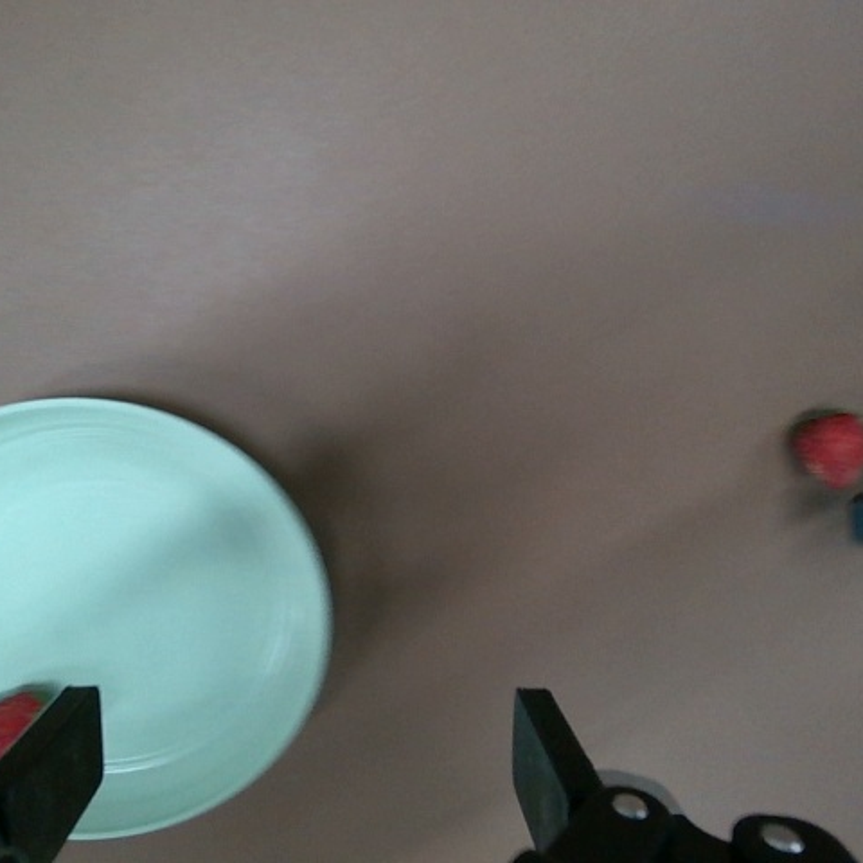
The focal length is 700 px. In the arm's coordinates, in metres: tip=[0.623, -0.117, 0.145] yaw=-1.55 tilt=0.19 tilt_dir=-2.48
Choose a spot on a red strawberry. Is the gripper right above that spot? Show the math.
Red strawberry: pixel (835, 441)
Going straight down, the gripper lands at: (292, 515)
Gap right in the picture ≈ 0.250 m
Gap up in the picture ≈ 0.017 m
Picture right, in the arm's axes = (cos(yaw), sin(yaw)) = (cos(-1.55), sin(-1.55)) = (0.021, -1.000)
Picture up, in the arm's axes = (-sin(yaw), cos(yaw)) = (1.000, 0.021)
Move = gap right × picture right + gap up × picture up = 0.250 × (0.021, -1.000) + 0.017 × (1.000, 0.021) = (0.022, -0.250) m
New position = tip + move = (0.623, -0.117) + (0.022, -0.250) = (0.645, -0.367) m
Length of the move = √(0.022² + (-0.250)²) = 0.251 m
Lined up (within 0.02 m)? 0.251 ≥ 0.02, so no
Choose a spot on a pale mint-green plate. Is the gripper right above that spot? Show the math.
Pale mint-green plate: pixel (54, 540)
Going straight down, the gripper lands at: (292, 515)
Gap right in the picture ≈ -0.101 m
Gap up in the picture ≈ -0.010 m
Picture right, in the arm's axes = (cos(yaw), sin(yaw)) = (cos(-1.55), sin(-1.55)) = (0.021, -1.000)
Picture up, in the arm's axes = (-sin(yaw), cos(yaw)) = (1.000, 0.021)
Move = gap right × picture right + gap up × picture up = -0.101 × (0.021, -1.000) + (-0.010) × (1.000, 0.021) = (-0.012, 0.101) m
New position = tip + move = (0.623, -0.117) + (-0.012, 0.101) = (0.611, -0.016) m
Length of the move = √((-0.012)² + 0.101²) = 0.102 m
Lined up (within 0.02 m)? 0.102 ≥ 0.02, so no
